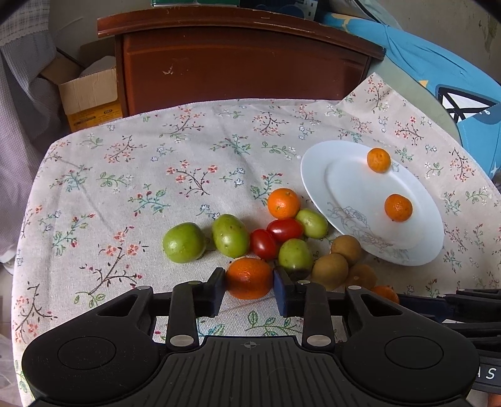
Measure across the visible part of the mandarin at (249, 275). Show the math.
Real size ≈ 2.8 cm
Edges: (249, 257), (249, 299)
Size in the image = 299 - 257 = 42 px
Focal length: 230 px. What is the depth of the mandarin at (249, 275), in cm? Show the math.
Distance = focal length * real size / size in the image = 230 * 2.8 / 42 = 15.3 cm
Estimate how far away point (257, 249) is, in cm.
18.0
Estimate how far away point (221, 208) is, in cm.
21.6
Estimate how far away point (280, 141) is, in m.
0.306
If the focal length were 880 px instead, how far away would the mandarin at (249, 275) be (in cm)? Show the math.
Distance = focal length * real size / size in the image = 880 * 2.8 / 42 = 58.7 cm
